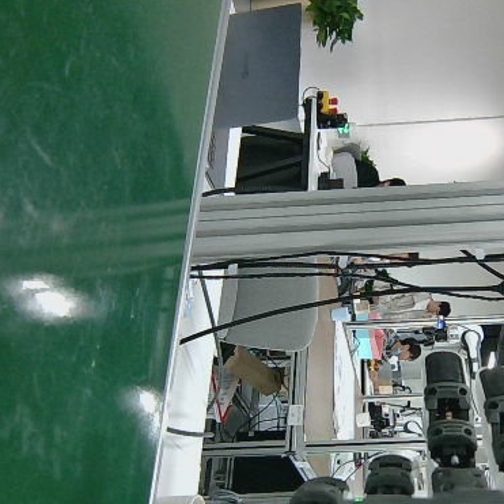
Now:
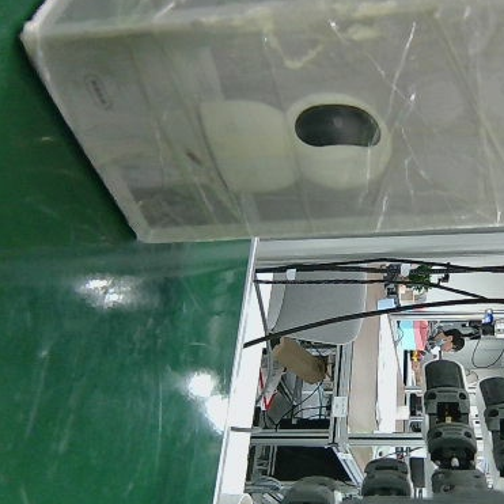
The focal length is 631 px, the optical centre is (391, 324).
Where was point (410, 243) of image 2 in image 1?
[346, 236]
